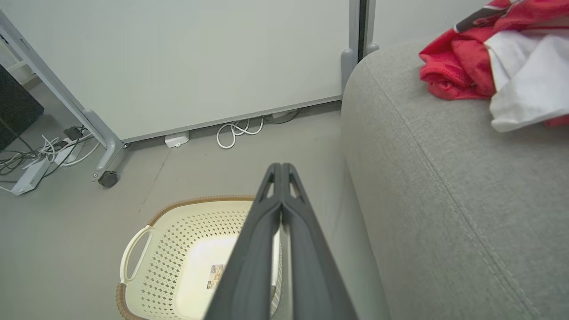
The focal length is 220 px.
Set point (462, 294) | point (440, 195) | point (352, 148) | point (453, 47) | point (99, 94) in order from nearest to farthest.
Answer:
point (462, 294), point (440, 195), point (453, 47), point (352, 148), point (99, 94)

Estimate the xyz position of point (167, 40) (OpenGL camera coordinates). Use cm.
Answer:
(-34.4, 35.4, -63.6)

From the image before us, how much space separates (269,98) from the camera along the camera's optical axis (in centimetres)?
79.3

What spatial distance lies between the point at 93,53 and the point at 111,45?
70 millimetres

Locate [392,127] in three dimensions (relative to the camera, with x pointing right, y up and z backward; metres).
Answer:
(0.144, 0.041, -0.282)

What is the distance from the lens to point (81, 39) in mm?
613

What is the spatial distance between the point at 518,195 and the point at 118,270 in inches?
31.56

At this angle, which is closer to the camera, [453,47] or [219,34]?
[453,47]

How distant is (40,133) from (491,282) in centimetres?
214.4

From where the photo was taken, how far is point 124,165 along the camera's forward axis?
89.3 cm

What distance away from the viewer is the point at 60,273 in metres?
0.60

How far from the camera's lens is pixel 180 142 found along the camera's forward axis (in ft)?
3.00

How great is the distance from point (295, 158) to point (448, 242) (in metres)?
0.56

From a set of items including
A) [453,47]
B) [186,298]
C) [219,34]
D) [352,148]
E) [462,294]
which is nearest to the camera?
[462,294]

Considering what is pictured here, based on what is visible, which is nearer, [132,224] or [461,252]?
[461,252]

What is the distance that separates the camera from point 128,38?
62.2 cm

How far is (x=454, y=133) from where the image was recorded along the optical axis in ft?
0.73

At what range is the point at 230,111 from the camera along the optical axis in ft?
2.70

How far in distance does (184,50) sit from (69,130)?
962 mm

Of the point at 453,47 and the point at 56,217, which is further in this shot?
the point at 56,217

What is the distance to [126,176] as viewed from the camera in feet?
2.76

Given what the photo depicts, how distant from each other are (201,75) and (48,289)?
776 millimetres

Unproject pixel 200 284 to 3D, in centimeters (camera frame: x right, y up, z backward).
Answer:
(-19.1, -29.2, -49.6)
